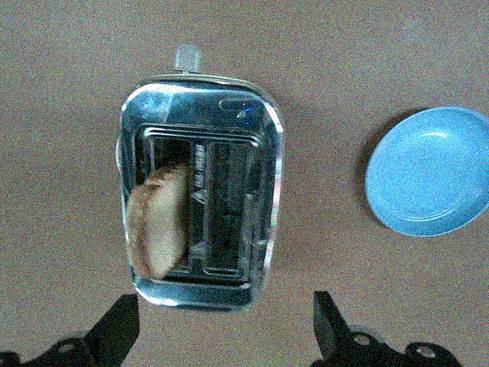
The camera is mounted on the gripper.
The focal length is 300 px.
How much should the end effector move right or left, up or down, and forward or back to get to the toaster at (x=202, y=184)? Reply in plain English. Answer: 3.1 centimetres left, 5.4 centimetres up and 12.0 centimetres forward in the gripper frame.
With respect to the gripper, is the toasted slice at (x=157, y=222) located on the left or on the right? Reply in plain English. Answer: I'd say left.
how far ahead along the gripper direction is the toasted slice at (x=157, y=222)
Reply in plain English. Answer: Estimated 9.8 centimetres.
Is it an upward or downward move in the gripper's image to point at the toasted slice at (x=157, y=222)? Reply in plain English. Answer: The gripper should go up.
